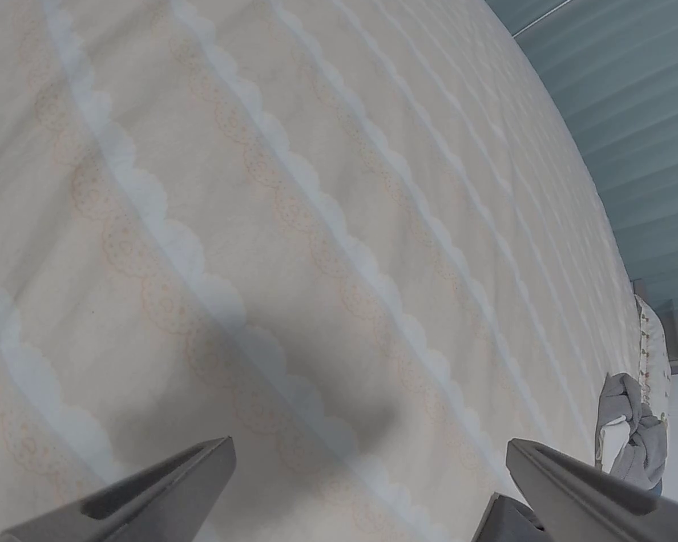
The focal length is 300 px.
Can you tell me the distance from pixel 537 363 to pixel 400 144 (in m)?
0.248

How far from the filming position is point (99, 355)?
92 mm

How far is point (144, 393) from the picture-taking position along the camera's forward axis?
0.317 feet

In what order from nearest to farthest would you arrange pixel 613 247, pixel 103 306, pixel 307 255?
1. pixel 103 306
2. pixel 307 255
3. pixel 613 247

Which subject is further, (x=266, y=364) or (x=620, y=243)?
(x=620, y=243)

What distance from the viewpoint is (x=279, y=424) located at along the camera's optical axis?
12.0 centimetres

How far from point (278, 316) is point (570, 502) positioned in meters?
0.126

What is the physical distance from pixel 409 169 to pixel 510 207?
6.23 inches

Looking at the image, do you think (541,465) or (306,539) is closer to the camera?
(541,465)

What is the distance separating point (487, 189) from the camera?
275 mm

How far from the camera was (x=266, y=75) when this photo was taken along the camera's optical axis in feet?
0.546

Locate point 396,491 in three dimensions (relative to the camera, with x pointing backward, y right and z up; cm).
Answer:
(-13.8, 3.1, -12.4)

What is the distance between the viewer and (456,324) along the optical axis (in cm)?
19.6

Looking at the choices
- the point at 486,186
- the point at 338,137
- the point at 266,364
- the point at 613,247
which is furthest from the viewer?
the point at 613,247

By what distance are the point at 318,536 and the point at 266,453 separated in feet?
0.173

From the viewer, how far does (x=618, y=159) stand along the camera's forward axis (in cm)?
91.7

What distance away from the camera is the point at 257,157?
15.0 centimetres

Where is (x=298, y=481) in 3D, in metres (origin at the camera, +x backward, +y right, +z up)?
(-0.115, -0.020, -0.095)

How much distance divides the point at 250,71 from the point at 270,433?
198 mm

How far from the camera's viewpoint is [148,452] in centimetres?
9.0

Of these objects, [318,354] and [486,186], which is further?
[486,186]

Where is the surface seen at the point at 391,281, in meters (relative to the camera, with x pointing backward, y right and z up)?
(-0.175, 0.031, -0.006)

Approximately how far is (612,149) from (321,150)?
145.7cm
